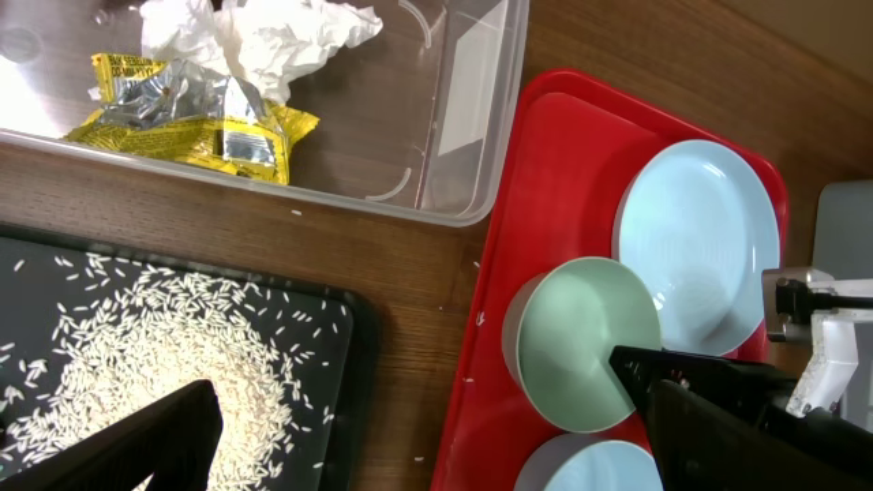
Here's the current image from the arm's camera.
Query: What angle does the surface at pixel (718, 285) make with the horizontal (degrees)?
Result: 2 degrees
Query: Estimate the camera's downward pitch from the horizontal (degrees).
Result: 71 degrees
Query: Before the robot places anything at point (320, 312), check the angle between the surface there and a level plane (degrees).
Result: 1 degree
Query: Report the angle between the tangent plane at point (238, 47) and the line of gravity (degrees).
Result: 74 degrees
